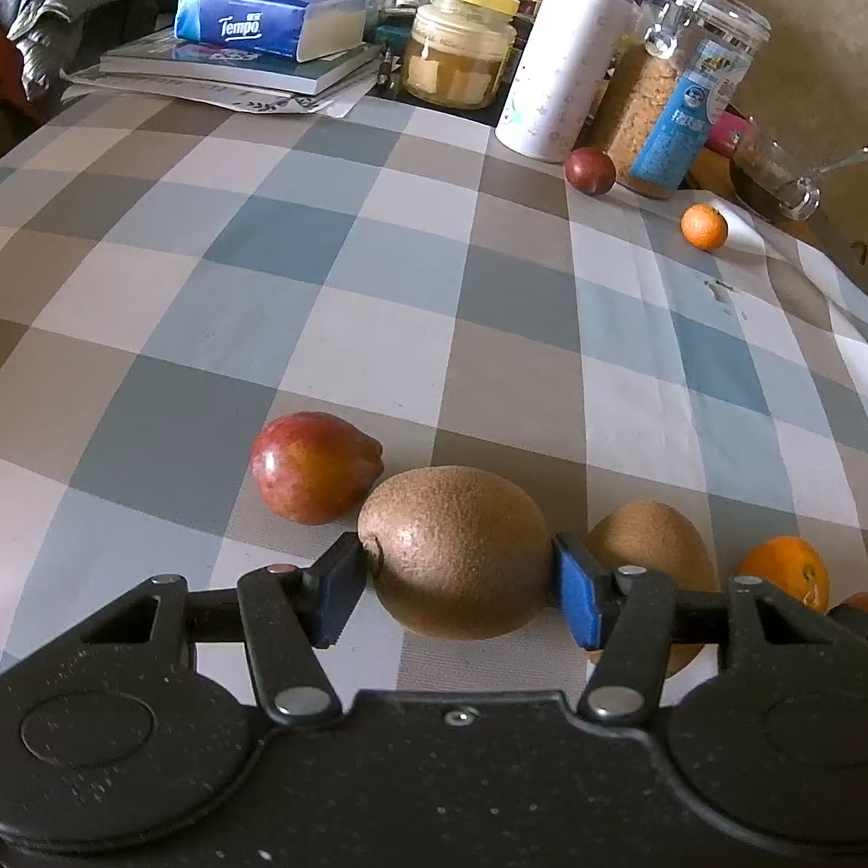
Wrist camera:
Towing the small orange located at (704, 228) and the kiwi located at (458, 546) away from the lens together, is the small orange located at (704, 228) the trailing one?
No.
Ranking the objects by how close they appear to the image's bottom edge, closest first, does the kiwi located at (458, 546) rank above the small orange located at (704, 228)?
Yes.
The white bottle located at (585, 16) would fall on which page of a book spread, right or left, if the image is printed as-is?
Right.
